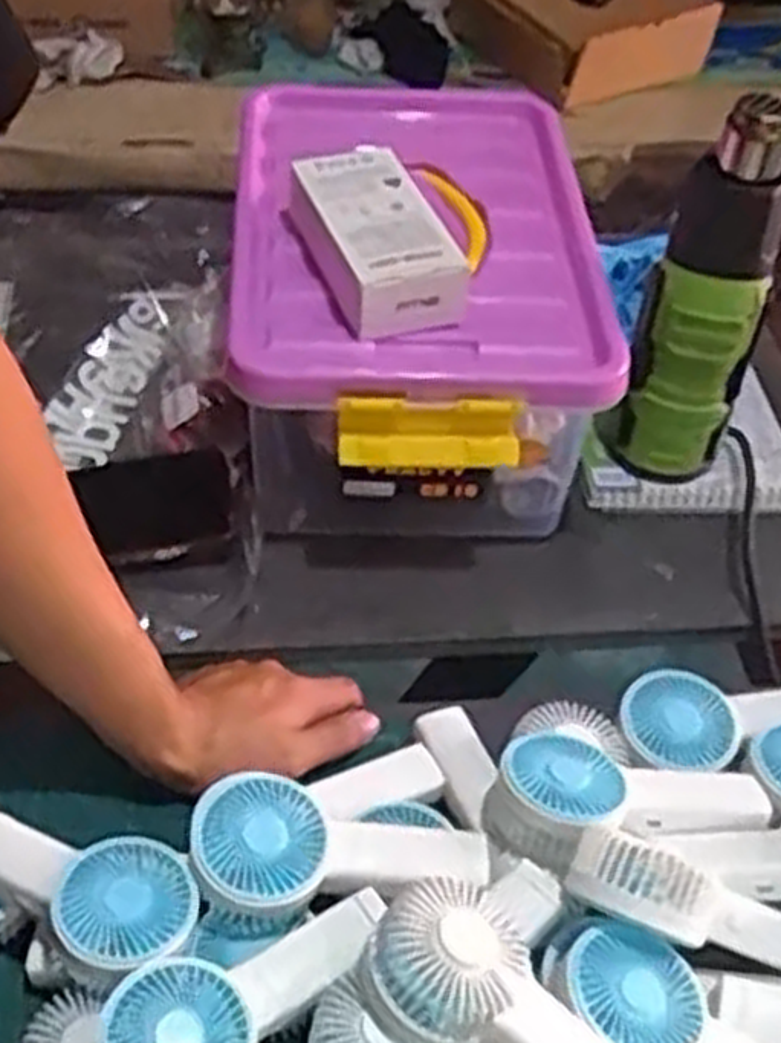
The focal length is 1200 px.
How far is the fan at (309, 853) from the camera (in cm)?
56.6
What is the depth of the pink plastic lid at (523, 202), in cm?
80.6
